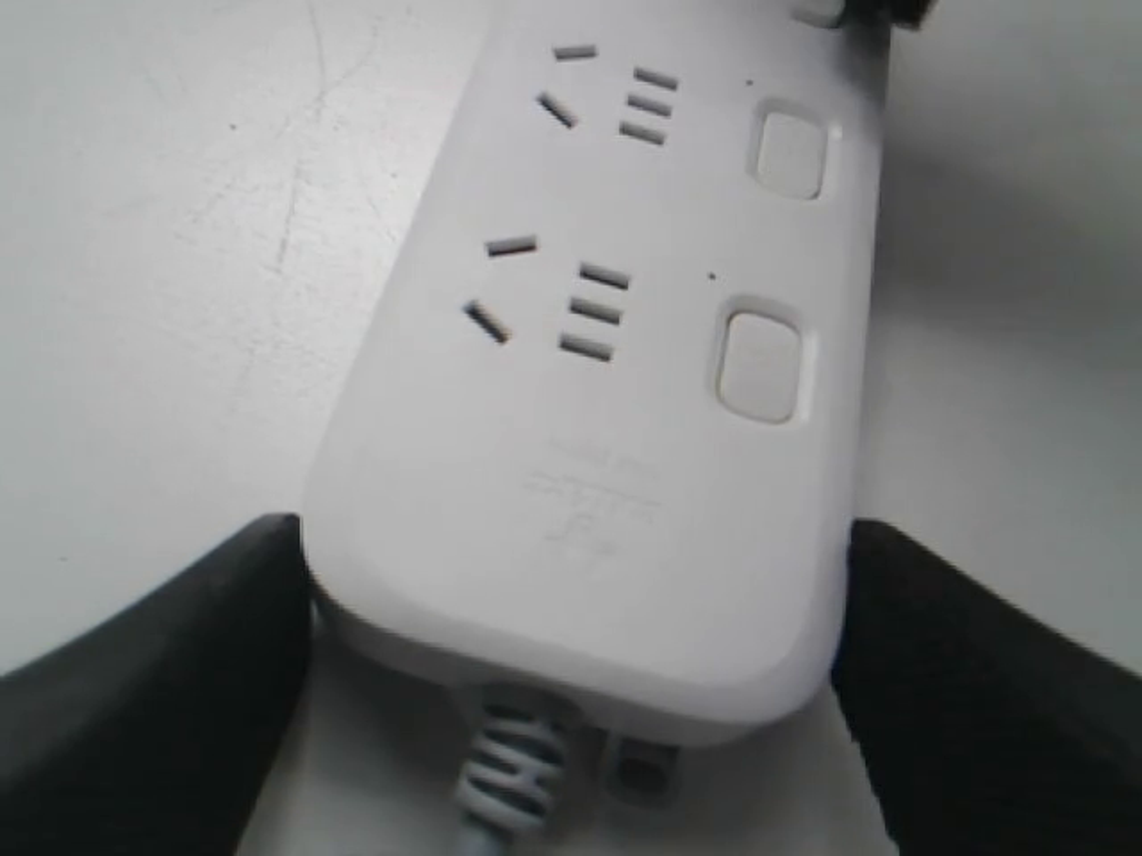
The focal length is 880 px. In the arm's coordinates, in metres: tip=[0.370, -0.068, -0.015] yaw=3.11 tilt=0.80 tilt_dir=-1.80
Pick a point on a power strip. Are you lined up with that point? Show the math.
Power strip: pixel (607, 411)
Going straight down, the gripper lands at: (580, 622)
Error right in the image ≈ 0.000 m
Error up in the image ≈ 0.024 m
Image right, in the arm's axes = (cos(yaw), sin(yaw)) = (cos(3.11), sin(3.11)) = (-1.000, 0.032)
Image up, in the arm's axes = (-sin(yaw), cos(yaw)) = (-0.032, -1.000)
Move = error right · image right + error up · image up = 0.000 · (-1.000, 0.032) + 0.024 · (-0.032, -1.000) = (-0.001, -0.024) m
Target = tip + move = (0.370, -0.068) + (-0.001, -0.024) = (0.369, -0.092) m
Length of the move = √((-0.001)² + (-0.024)²) = 0.024 m
Lined up (within 0.02 m)? 0.024 ≥ 0.02, so no
